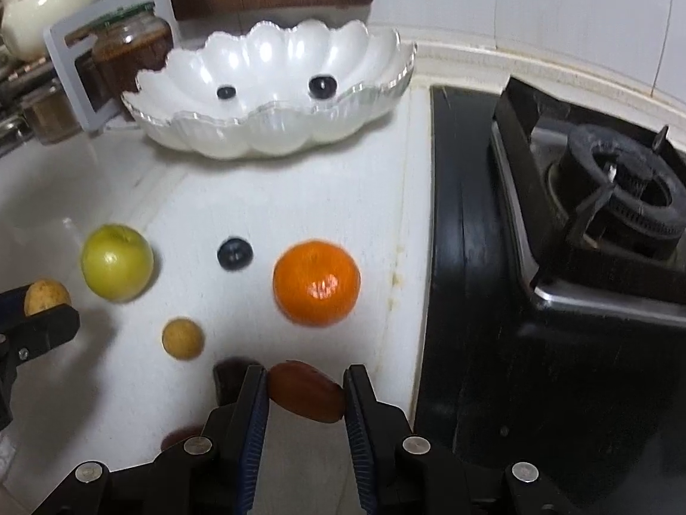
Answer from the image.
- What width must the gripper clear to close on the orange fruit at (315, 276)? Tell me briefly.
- 4.3 cm
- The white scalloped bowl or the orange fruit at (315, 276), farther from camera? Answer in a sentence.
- The white scalloped bowl is the farther one.
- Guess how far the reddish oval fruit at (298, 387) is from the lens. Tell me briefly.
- About 11.4 cm.
